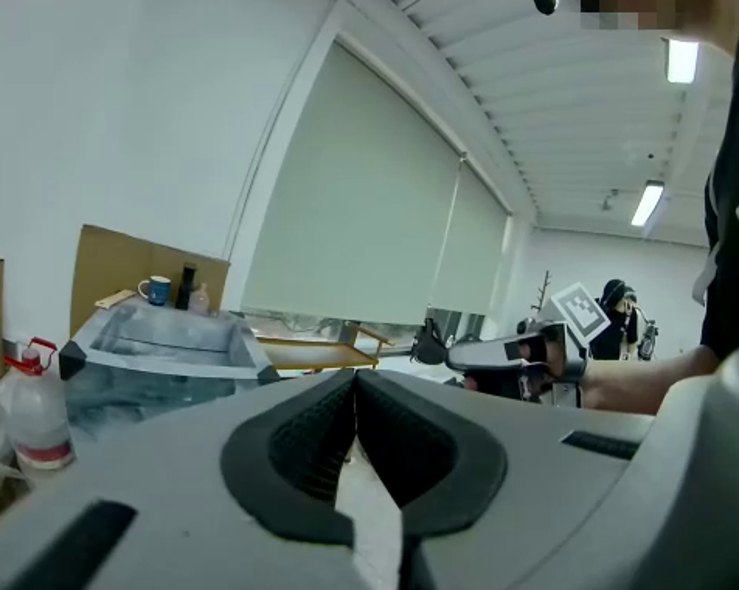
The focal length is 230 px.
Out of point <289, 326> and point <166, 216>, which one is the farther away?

point <289, 326>

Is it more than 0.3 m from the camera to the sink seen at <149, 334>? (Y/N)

Y

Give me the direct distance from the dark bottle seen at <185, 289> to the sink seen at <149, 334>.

0.21 m

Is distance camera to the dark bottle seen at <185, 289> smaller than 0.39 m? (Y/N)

N

